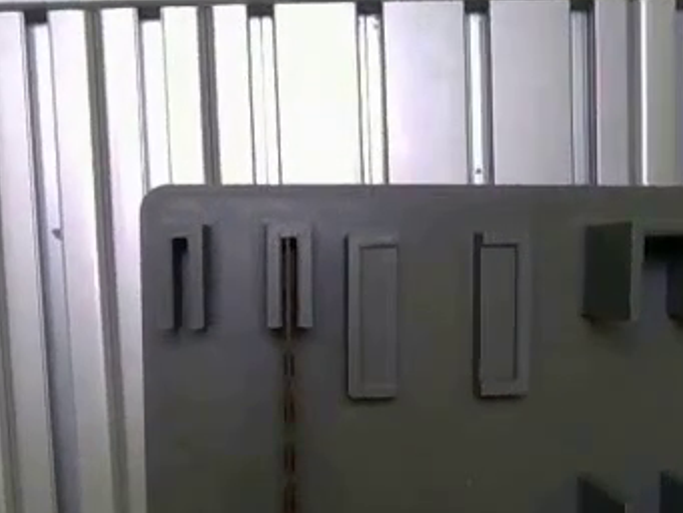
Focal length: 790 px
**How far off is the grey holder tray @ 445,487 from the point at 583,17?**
18.2 centimetres

